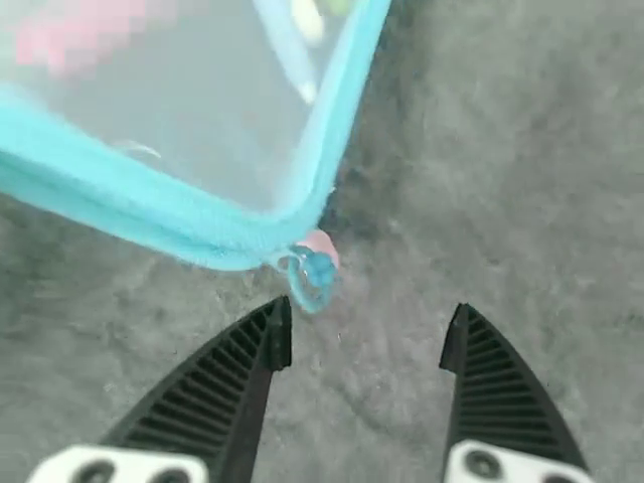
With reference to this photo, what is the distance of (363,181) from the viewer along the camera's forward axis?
228 millimetres

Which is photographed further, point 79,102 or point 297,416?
point 297,416

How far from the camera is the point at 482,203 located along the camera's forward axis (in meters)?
0.24

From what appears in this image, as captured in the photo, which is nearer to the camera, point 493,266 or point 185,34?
point 185,34

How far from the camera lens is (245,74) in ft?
0.71

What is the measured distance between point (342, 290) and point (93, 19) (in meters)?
0.17

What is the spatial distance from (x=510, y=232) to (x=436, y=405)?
100 mm

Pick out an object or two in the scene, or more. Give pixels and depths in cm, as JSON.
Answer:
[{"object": "pouch", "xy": [152, 132], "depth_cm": 21.1}]

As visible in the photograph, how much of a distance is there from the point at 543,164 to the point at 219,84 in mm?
168

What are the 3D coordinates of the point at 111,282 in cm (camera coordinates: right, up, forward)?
(-10.7, -2.0, 22.1)

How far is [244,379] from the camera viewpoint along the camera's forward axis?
0.328 feet

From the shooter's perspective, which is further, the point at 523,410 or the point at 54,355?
the point at 54,355

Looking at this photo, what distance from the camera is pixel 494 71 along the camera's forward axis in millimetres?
230

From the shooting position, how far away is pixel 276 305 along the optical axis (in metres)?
0.13

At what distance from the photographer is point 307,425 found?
24.0cm

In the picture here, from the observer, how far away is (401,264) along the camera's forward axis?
23.5cm

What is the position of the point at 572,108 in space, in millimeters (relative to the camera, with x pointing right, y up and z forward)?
(124, 69, 236)

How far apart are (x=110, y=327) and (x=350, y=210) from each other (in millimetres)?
132
